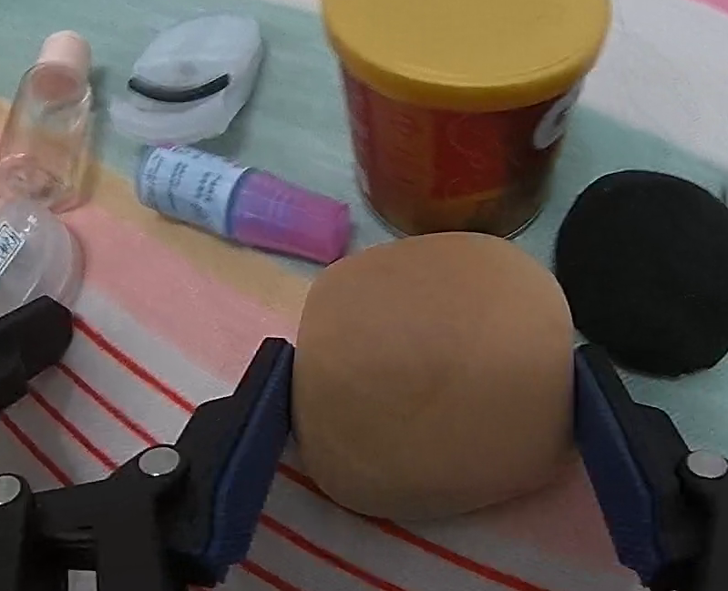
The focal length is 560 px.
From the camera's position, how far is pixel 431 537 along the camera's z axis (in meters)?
0.115

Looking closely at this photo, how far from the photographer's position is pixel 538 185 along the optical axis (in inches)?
4.83

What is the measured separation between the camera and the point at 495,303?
0.113 metres

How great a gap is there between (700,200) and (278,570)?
138mm

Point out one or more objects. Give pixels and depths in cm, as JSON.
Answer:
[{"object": "black puff", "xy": [657, 273], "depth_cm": 12.3}, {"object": "tan sponge", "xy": [434, 373], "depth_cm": 10.8}]

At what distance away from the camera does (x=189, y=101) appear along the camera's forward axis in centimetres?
14.8

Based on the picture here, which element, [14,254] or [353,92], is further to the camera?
[14,254]

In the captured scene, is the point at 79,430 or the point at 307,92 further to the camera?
the point at 307,92

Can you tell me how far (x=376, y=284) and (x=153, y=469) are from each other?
0.199ft

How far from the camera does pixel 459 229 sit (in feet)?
0.429

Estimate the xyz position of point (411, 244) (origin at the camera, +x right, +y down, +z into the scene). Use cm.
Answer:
(1.0, -1.1, 12.4)

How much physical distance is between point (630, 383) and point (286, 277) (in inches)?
3.48

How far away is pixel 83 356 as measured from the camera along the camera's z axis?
0.452 feet

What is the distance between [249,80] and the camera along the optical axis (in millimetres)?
155

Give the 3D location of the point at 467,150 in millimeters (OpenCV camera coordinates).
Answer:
(19, -27, 102)

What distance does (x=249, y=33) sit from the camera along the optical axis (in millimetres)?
157

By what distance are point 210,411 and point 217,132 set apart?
84 millimetres

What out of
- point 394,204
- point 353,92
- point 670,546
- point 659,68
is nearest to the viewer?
point 670,546
